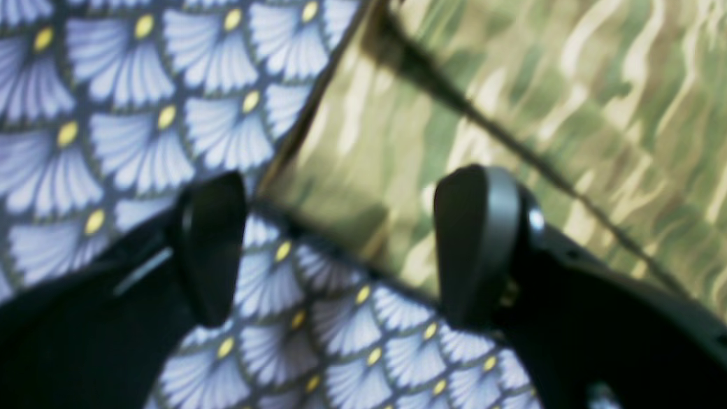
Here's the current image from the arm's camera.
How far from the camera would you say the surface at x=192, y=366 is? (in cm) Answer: Around 13.1 cm.
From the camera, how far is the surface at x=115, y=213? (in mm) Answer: Around 120 mm.
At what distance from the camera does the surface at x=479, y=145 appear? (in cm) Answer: Around 17.0 cm.
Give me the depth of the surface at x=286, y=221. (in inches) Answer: Around 5.6 in.
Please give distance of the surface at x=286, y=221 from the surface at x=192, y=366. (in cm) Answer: Around 6.2 cm.
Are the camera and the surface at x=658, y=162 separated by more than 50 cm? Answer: No.
